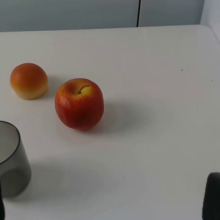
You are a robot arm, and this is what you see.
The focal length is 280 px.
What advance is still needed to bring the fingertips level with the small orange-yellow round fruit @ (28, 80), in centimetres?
36.9 cm
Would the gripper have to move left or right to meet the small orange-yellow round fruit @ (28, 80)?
Left
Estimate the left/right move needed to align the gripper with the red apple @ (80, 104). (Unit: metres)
0.022 m to the left
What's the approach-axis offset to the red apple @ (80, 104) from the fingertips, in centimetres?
28.5 cm
